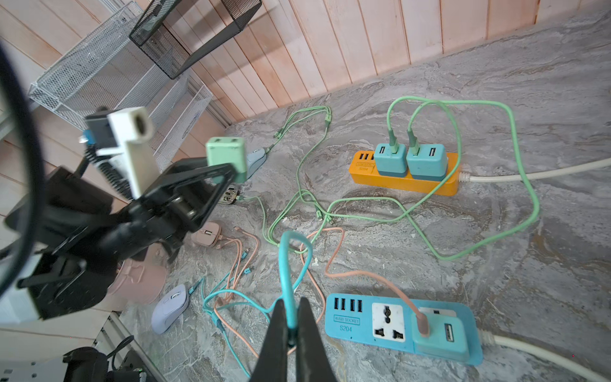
From this vantage point, how far off is the orange power strip @ (403, 183)?
Answer:
13.6 inches
the depth at point (366, 113)?
Answer:
19.5 inches
Along the viewing direction, how far away is point (156, 303)?
Answer:
21.1 inches
Is point (105, 56) less than 50 inches from the camera?
Answer:
yep
How far back from the lens is point (278, 53)?
Answer:
24.0 inches
Hey, which is nearer the camera, point (179, 223) or point (454, 146)?
Answer:
point (179, 223)
